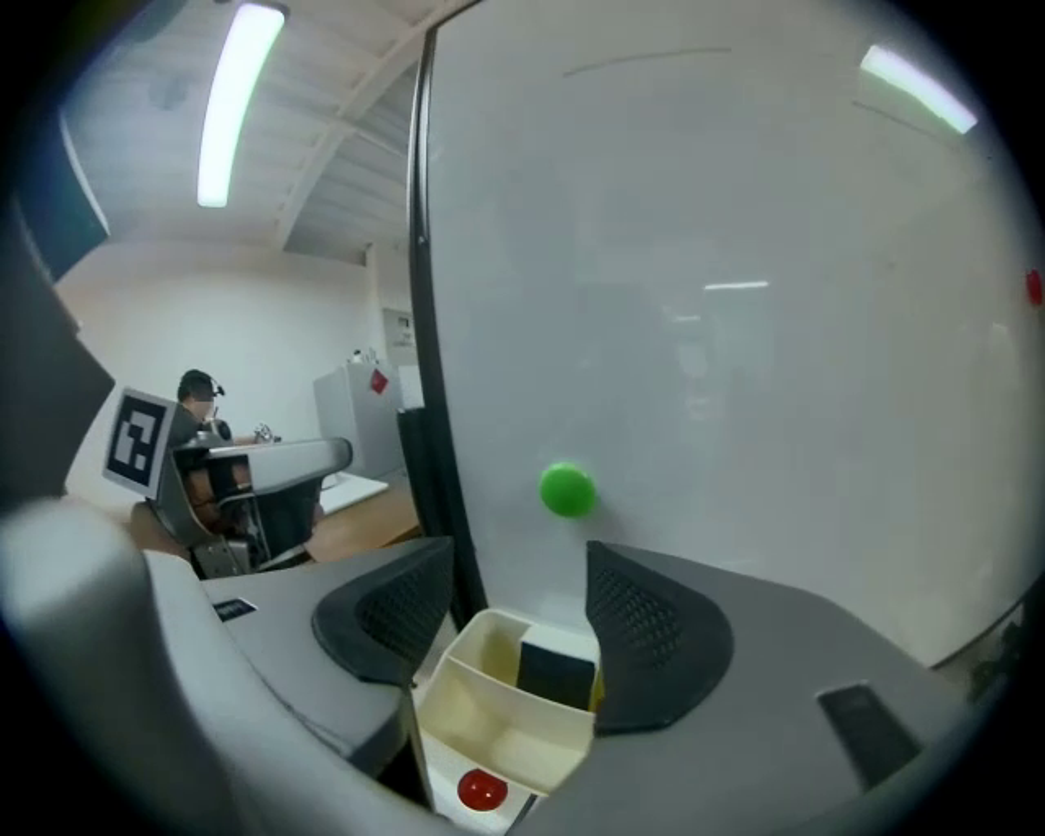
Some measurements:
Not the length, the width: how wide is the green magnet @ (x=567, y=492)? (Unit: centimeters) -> about 3.5 centimeters
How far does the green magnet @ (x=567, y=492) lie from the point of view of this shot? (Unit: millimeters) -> about 143 millimeters
